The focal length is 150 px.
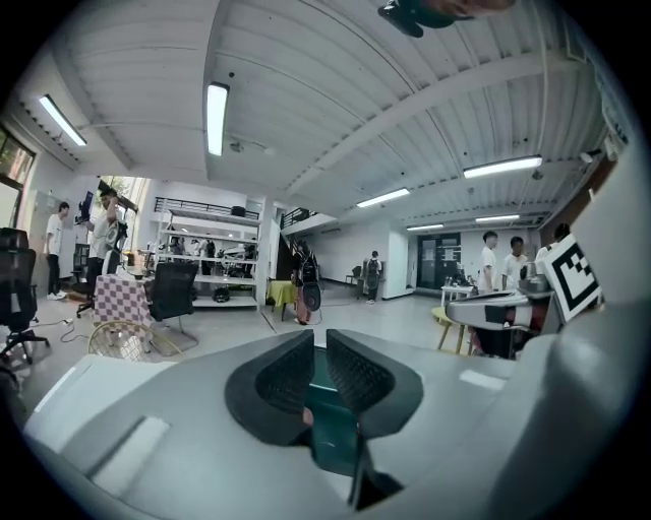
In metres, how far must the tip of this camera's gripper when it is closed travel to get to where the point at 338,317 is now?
3.35

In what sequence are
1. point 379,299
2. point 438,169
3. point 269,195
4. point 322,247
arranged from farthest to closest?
point 322,247
point 379,299
point 269,195
point 438,169

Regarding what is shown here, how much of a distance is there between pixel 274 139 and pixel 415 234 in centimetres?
611.6

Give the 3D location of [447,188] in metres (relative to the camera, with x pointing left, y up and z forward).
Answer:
(-2.764, 1.552, 2.749)

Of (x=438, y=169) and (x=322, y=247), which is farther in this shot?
(x=322, y=247)

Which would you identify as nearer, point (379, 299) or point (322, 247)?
point (379, 299)

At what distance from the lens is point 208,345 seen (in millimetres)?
1489

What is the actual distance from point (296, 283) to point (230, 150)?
274.5cm

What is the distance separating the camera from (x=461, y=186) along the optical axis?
8.405ft

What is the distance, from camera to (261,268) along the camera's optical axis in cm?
349.9

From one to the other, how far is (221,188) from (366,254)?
197.98 inches

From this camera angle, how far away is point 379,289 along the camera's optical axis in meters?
5.20

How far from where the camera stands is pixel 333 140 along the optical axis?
2072mm

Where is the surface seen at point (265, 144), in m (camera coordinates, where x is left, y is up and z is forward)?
(0.965, 1.900, 2.170)

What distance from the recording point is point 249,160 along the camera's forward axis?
2.59m

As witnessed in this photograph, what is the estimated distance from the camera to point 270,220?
3689 mm

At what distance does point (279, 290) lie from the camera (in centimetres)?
269.7

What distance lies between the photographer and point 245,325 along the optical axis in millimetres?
2280

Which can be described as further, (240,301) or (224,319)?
(240,301)

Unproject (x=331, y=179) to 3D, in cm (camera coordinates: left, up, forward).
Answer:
(-17.1, 177.4, 327.3)

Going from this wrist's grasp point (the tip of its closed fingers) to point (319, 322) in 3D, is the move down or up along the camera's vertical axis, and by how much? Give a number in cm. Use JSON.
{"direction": "down", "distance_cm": 120.6}

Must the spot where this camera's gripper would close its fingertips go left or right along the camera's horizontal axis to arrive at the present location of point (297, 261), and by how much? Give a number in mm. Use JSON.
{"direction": "left", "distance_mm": 473}

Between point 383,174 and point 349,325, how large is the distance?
3135mm

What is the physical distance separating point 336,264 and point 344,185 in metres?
3.70

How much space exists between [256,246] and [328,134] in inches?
110.71

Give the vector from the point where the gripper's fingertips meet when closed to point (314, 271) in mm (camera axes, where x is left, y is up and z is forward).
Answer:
(162, -199, 2600)

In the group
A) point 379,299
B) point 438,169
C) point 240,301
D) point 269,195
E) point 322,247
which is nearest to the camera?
point 438,169
